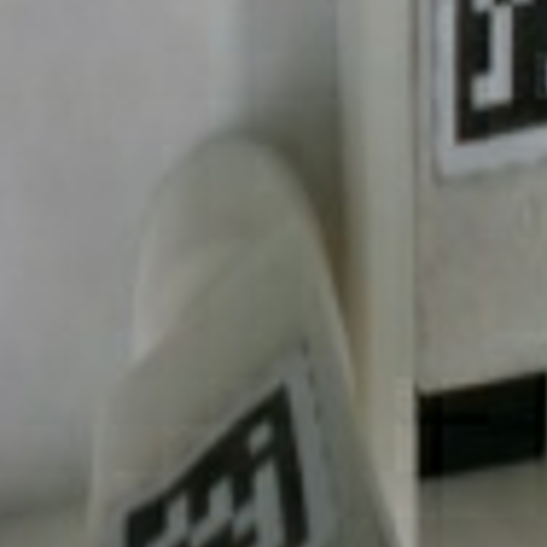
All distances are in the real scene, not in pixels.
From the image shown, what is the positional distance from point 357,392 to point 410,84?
0.029 meters

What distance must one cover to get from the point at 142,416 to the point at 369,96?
0.039 meters

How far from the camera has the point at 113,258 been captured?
6.05 inches

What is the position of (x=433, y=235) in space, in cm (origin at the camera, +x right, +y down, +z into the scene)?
(2.3, -0.3, 13.1)

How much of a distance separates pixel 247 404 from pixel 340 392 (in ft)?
0.039

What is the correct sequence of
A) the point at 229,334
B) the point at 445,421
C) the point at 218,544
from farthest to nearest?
the point at 445,421
the point at 229,334
the point at 218,544

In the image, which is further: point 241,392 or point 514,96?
point 514,96

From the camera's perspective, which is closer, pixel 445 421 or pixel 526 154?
pixel 526 154

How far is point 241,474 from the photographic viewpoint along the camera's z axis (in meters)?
0.098

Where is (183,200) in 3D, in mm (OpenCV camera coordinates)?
(-14, -7, 147)

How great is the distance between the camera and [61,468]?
16.0 centimetres

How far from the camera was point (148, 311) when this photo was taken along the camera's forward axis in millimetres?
143

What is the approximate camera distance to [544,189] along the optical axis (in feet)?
0.431

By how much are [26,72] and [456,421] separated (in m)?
0.084

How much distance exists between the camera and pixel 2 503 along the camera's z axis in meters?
0.161

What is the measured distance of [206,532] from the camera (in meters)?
0.095

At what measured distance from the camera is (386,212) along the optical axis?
130 millimetres

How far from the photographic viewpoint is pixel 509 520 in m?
0.165

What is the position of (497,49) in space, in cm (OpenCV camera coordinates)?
(3.0, -1.7, 12.7)

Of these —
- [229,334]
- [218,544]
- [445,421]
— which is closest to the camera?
[218,544]

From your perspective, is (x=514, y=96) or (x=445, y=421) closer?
(x=514, y=96)

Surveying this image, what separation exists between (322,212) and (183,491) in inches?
2.40
